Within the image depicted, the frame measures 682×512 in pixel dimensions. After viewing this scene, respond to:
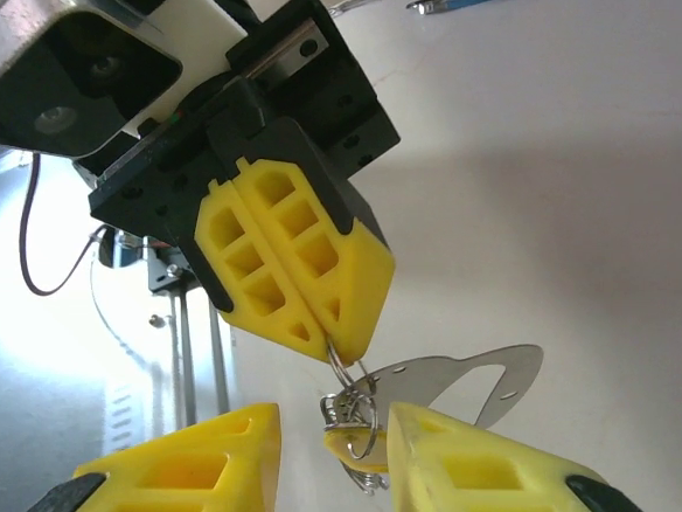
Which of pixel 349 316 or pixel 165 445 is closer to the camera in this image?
pixel 165 445

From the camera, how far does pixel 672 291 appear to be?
0.30 metres

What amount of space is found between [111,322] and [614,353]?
16.81 inches

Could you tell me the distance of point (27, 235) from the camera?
570 millimetres

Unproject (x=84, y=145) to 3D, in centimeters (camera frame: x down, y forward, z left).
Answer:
(-2.9, 11.9, 6.8)

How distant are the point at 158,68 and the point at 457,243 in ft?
0.96

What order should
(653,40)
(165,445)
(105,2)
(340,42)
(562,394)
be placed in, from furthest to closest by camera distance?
(653,40) → (562,394) → (340,42) → (105,2) → (165,445)

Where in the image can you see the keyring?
(424,375)

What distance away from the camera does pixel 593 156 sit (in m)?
0.37

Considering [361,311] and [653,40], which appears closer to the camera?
[361,311]

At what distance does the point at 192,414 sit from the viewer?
0.36m

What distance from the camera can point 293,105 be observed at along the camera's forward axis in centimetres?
15.7

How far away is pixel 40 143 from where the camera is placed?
10.9cm

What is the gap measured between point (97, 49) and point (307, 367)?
0.29m

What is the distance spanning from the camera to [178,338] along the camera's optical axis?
406mm

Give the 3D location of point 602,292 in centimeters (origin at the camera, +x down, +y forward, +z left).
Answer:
(2.5, 31.4, -17.7)

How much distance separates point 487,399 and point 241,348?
19.7 cm

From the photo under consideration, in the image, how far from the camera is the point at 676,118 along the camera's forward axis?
36.7 centimetres
